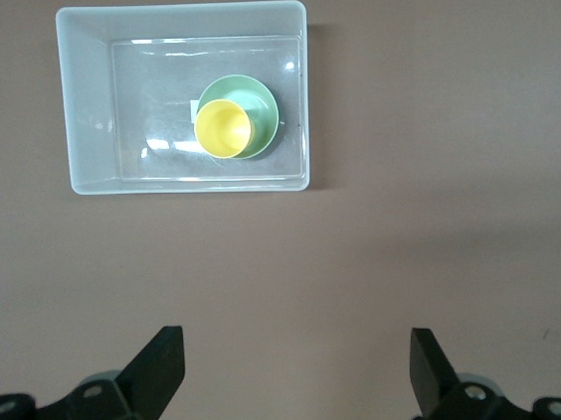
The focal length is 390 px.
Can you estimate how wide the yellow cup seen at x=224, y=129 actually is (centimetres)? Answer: That'd be about 7.5 centimetres.
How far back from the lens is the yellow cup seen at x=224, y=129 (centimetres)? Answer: I'd estimate 51.5 centimetres.
